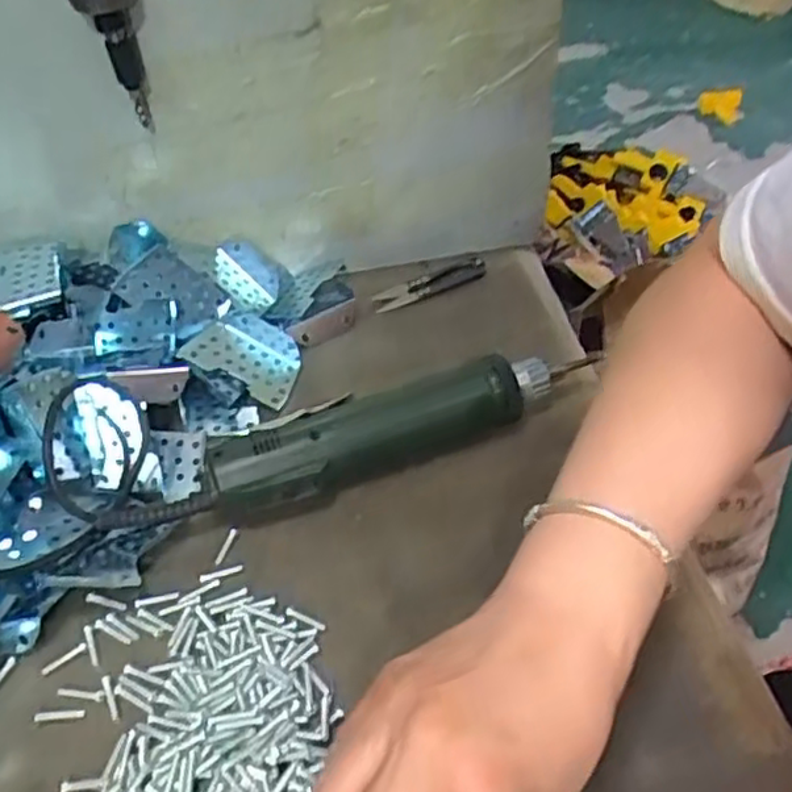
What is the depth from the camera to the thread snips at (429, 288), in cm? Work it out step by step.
Opposite edges: (375, 306), (485, 262)
Real size parallel to the image plane ≈ 9.0 cm
Size in the image = √((485 - 375)² + (306 - 262)²) = 118 px
Focal length ≈ 800 px
Depth = focal length · real size / size in the image = 800 · 9.0 / 118 = 61.0 cm
